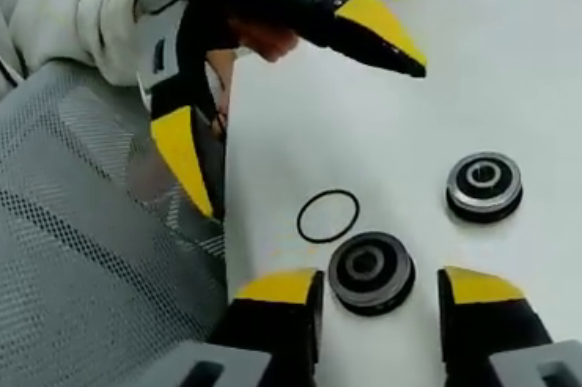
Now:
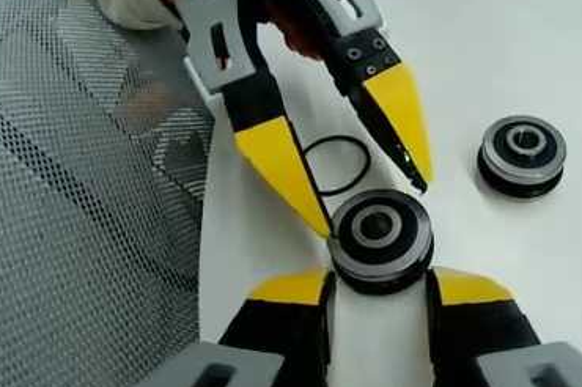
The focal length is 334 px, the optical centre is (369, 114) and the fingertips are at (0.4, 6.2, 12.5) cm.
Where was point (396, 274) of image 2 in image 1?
[384, 299]
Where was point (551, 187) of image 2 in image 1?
[513, 208]
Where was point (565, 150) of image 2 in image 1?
[520, 176]
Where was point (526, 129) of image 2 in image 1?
[483, 165]
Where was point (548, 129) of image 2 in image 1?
[503, 161]
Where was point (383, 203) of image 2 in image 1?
[369, 244]
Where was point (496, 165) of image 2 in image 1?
[459, 200]
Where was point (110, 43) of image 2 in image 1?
[111, 116]
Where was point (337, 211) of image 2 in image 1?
[333, 255]
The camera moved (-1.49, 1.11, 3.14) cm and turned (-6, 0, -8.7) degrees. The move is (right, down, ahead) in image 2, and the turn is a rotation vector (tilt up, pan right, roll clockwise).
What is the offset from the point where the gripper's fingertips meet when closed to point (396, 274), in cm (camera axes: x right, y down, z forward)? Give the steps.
Match in image 1: (384, 299)
Lens distortion: too large to triangulate
Estimated depth ≈ 11.1 cm
Right of the camera ≈ 1.0 cm
Down from the camera ≈ 5.8 cm
Offset = (right, down, depth) − fingertips = (1.0, 5.8, 11.1) − (0.4, 6.2, 12.5) = (0.6, -0.4, -1.4) cm
Between the fingers? yes
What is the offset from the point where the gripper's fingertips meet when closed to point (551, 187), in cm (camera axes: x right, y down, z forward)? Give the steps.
Match in image 1: (513, 208)
Lens distortion: too large to triangulate
Estimated depth ≈ 13.4 cm
Right of the camera ≈ 8.3 cm
Down from the camera ≈ 3.4 cm
Offset = (right, down, depth) − fingertips = (8.3, 3.4, 13.4) − (0.4, 6.2, 12.5) = (7.9, -2.8, 0.9) cm
Between the fingers? no
